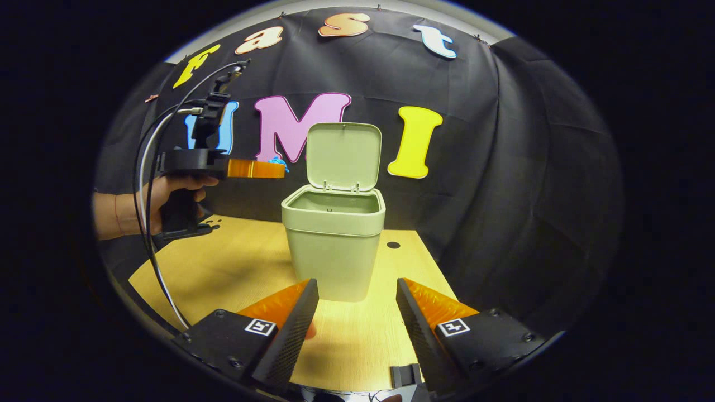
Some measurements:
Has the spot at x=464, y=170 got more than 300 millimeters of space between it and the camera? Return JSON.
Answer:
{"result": true}
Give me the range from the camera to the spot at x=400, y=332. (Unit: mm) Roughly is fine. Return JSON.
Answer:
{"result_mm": 287}
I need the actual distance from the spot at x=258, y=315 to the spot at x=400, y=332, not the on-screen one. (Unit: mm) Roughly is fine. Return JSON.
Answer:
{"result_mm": 346}
